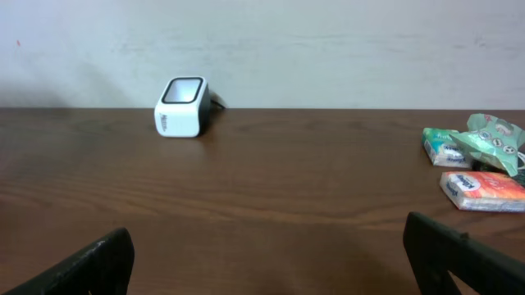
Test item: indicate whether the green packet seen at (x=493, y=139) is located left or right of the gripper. Right, that's it.
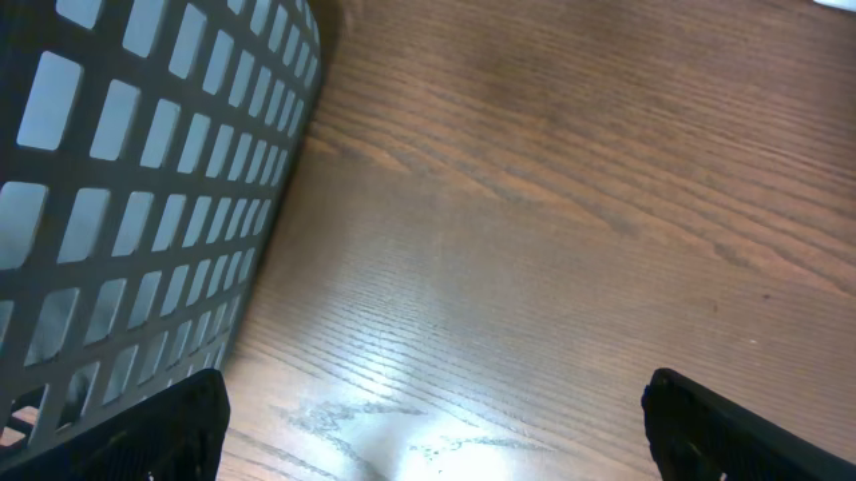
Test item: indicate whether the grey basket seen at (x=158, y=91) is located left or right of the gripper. Left, that's it.
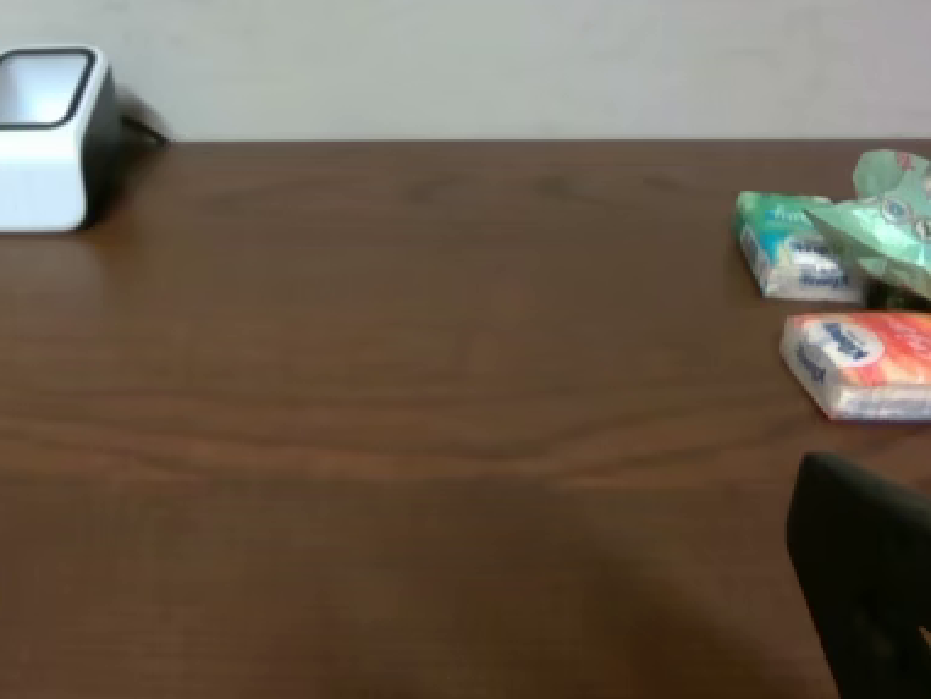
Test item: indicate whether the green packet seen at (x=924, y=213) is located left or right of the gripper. Right, that's it.
